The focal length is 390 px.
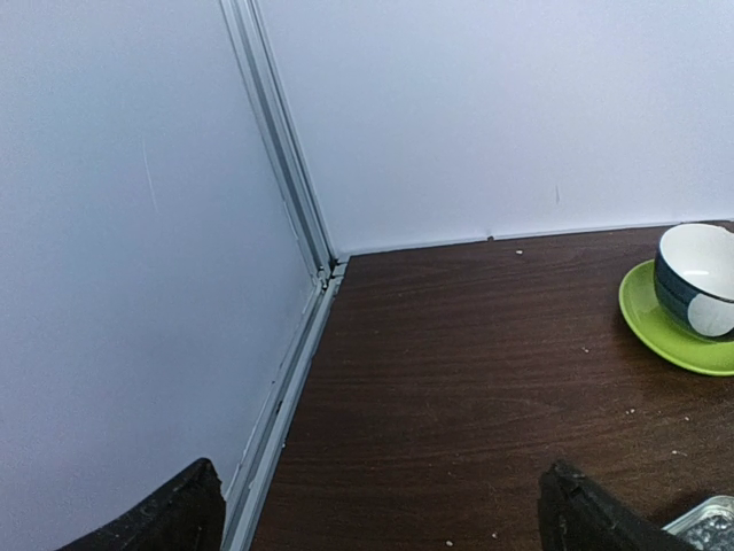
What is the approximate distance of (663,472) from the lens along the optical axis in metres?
0.176

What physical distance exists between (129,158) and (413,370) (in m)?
0.265

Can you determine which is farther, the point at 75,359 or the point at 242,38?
the point at 242,38

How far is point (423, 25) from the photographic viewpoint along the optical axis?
1.133 ft

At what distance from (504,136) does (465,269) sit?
6.35 inches

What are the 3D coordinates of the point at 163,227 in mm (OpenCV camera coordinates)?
(-153, -42, 247)

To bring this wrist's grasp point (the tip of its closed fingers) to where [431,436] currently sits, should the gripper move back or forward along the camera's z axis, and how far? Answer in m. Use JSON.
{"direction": "forward", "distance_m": 0.156}

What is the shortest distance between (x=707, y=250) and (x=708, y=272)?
0.067 feet

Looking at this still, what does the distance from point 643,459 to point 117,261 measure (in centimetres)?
35.3

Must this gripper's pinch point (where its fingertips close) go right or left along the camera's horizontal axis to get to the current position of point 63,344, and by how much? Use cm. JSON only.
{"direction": "left", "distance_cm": 16.7}

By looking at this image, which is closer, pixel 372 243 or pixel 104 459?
pixel 104 459

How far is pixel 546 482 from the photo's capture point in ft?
0.291

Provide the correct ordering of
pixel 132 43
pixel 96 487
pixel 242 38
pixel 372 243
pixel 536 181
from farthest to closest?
1. pixel 372 243
2. pixel 536 181
3. pixel 242 38
4. pixel 132 43
5. pixel 96 487

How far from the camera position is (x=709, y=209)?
386 mm

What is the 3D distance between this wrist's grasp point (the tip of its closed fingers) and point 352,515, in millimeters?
149

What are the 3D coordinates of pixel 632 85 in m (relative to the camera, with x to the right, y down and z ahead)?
(0.293, -0.230, 0.334)

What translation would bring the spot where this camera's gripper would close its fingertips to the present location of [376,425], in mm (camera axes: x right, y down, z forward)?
(-1, 47, 174)

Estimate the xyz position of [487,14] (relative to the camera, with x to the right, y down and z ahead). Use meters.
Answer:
(0.118, -0.287, 0.327)

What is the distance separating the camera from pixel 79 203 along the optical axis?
0.570 feet

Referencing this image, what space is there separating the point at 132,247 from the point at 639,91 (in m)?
0.517

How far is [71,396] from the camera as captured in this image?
155mm

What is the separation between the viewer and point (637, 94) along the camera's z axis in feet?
1.109

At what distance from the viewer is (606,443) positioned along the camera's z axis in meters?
0.207

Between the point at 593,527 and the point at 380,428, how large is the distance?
0.212 m

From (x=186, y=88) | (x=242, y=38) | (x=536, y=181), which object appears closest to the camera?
(x=186, y=88)

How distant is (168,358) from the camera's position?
0.773ft

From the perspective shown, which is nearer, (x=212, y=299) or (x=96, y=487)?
(x=96, y=487)
